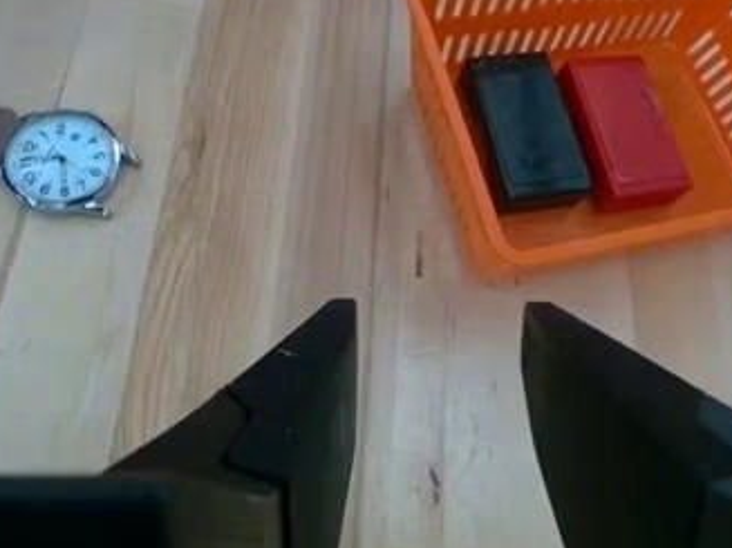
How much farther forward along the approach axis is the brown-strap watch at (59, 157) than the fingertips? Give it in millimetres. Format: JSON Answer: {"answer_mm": 147}
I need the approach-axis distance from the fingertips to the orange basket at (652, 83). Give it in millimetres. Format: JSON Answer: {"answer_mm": 196}
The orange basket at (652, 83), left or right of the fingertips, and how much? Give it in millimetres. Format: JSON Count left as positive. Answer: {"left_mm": -101}
